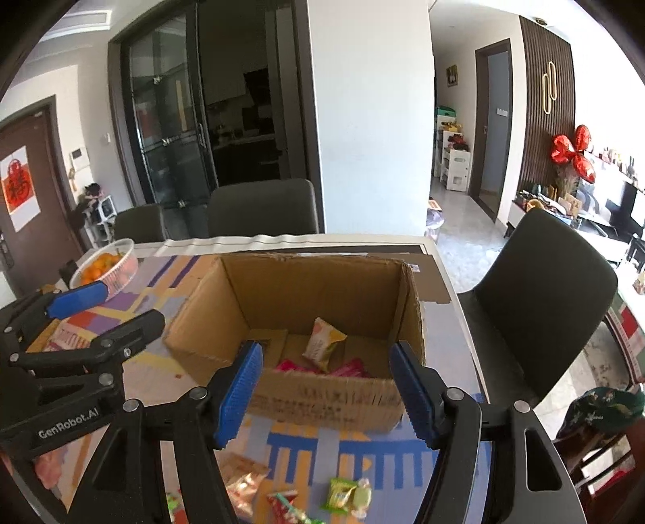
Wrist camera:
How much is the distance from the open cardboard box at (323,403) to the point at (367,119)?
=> Close to 1256 mm.
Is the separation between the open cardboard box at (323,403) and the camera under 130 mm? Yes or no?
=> no
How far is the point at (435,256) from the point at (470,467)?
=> I get 548 mm.
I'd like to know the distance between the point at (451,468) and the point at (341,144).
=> My estimate is 1327 mm.
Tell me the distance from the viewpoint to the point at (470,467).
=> 41 mm or so.
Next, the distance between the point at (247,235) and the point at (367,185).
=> I get 790 mm.
